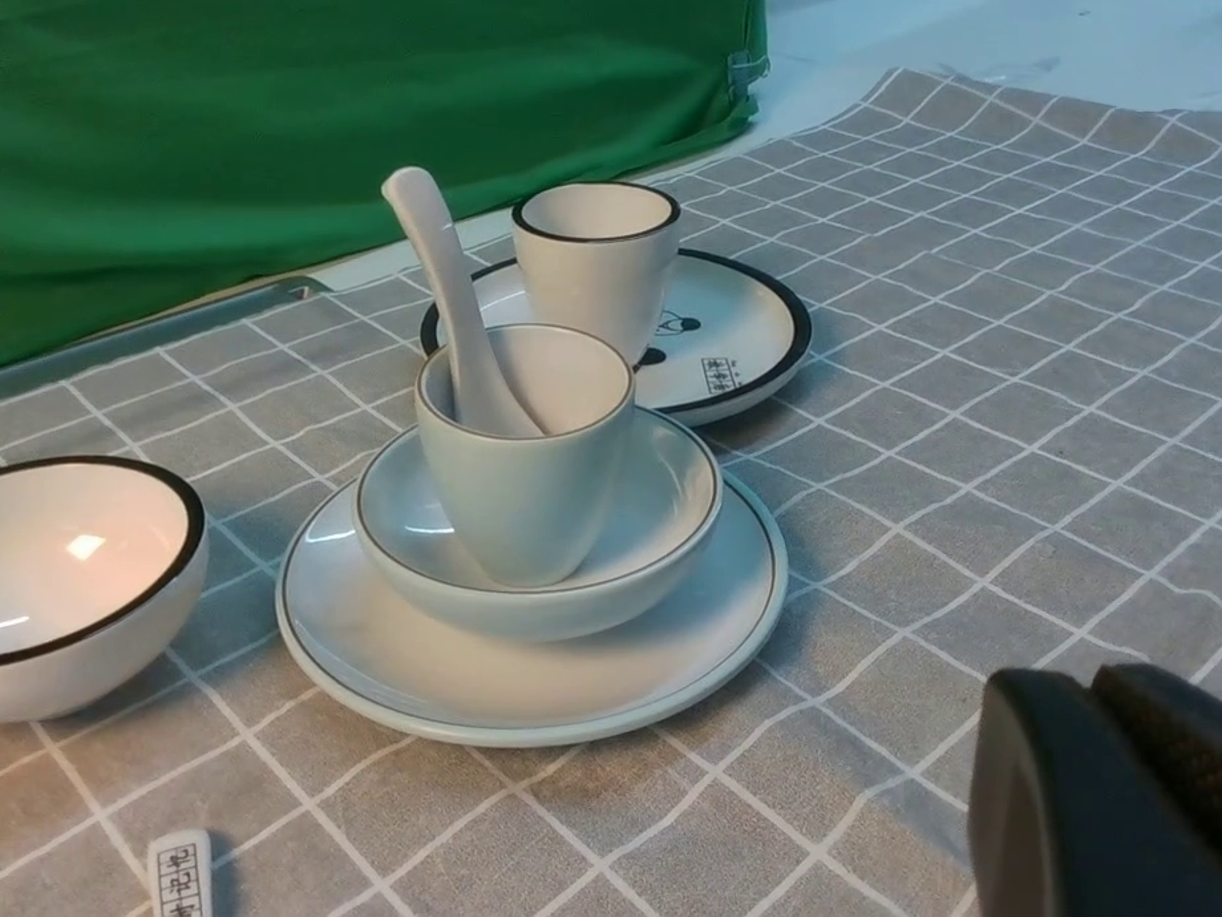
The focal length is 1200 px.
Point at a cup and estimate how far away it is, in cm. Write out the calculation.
Location: (525, 489)
Edges: (425, 455), (623, 455)
Size in the image = 623 - 425 = 198 px
Actual size: about 6.4 cm
Depth = focal length * actual size / size in the image = 1200 * 6.4 / 198 = 38.8 cm
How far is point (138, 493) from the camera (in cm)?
42.0
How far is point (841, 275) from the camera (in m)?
0.678
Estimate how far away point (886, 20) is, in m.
1.192
